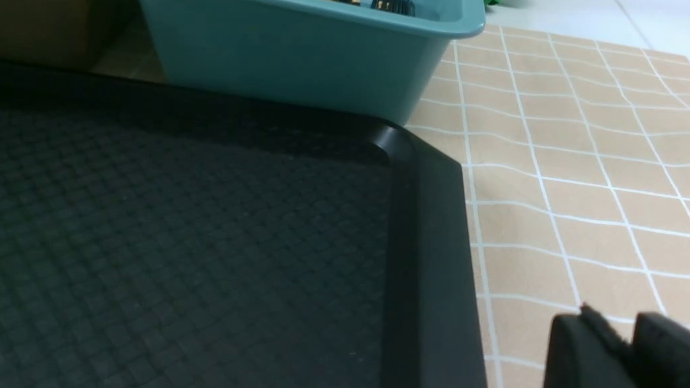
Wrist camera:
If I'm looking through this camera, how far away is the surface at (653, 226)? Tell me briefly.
It's 0.365 meters away.

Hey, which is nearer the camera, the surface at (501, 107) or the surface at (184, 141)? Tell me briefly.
Pretty sure it's the surface at (184, 141).

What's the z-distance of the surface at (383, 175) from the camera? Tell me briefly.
0.375 meters from the camera.

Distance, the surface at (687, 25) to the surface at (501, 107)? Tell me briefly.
It's about 0.330 meters.

